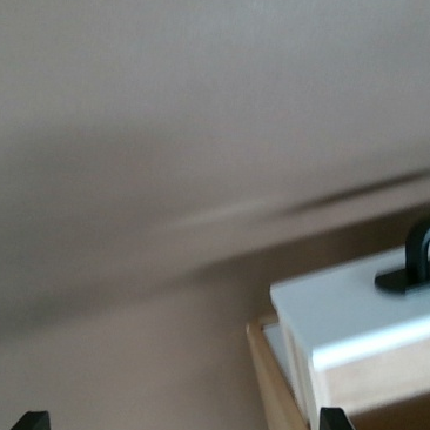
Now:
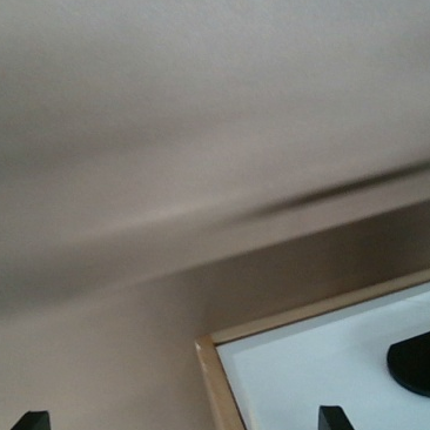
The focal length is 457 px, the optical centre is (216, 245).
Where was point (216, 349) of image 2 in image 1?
[262, 329]
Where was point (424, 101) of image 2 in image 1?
[417, 120]
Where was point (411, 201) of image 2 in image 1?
[416, 201]
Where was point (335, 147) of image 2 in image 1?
[347, 159]
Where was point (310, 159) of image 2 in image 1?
[328, 169]
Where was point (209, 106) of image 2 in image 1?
[248, 131]
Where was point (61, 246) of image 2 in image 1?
[141, 240]
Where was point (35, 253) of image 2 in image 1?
[122, 245]
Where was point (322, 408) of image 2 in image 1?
on the gripper
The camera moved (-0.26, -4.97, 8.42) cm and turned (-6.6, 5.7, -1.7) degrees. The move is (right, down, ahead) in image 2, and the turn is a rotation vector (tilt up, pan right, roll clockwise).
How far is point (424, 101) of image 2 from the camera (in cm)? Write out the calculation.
In image 1: (417, 120)
Lens distortion: small
Without the rotation = (417, 120) rotated by (6.6, -5.7, 1.7) degrees = (376, 73)
Parallax in x = 376 - 424 = -48 px
Pixels from centre = 376 - 216 = 160 px
Depth = (focal length × move right - pixels from centre × move ahead) / parallax = (457 × (-0.26) - 160 × 8.42) / (-48) = (-118.82 - 1347.2) / (-48) = -1466.02 / (-48) = 30.5 cm
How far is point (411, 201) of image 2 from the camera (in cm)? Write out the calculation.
In image 1: (416, 201)
Lens distortion: small
Without the rotation = (416, 201) rotated by (6.6, -5.7, 1.7) degrees = (369, 155)
Parallax in y = 155 - 201 = -46 px
Pixels from centre = 155 - 245 = -90 px
Depth = (focal length × move down - pixels from centre × move ahead) / parallax = (457 × (-4.97) - (-90) × 8.42) / (-46) = (-2271.29 - (-757.8)) / (-46) = -1513.49 / (-46) = 32.9 cm
